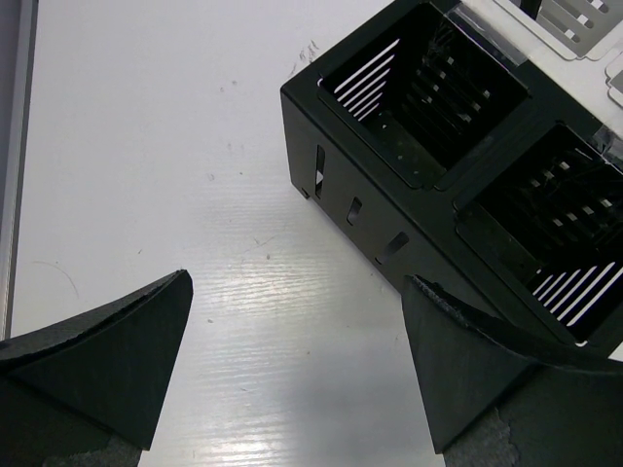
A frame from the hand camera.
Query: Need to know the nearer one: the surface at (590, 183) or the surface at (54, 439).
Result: surface at (54, 439)
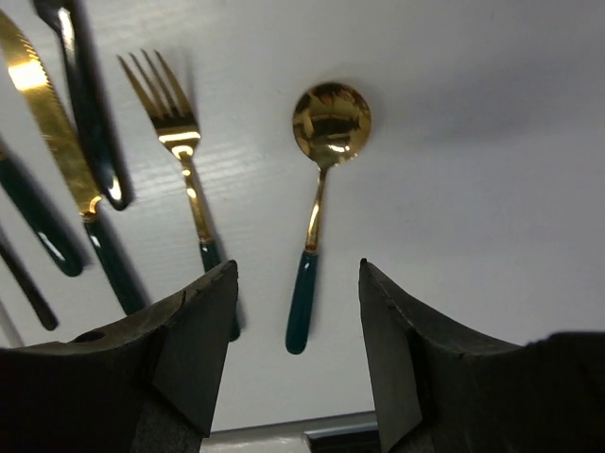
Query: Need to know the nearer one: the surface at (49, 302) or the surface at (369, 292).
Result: surface at (369, 292)
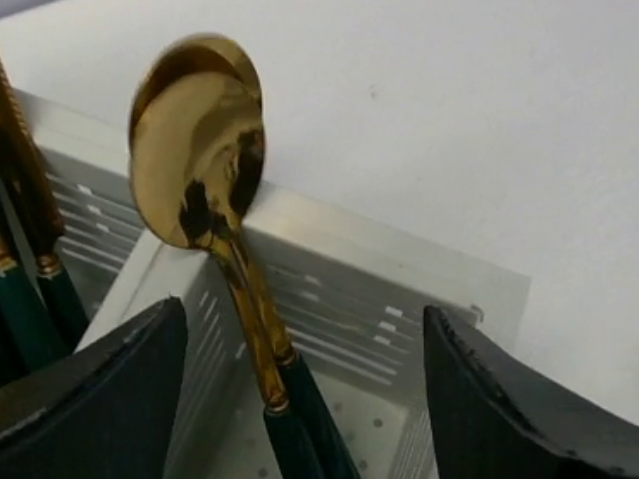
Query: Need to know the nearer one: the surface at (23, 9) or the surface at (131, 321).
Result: surface at (131, 321)
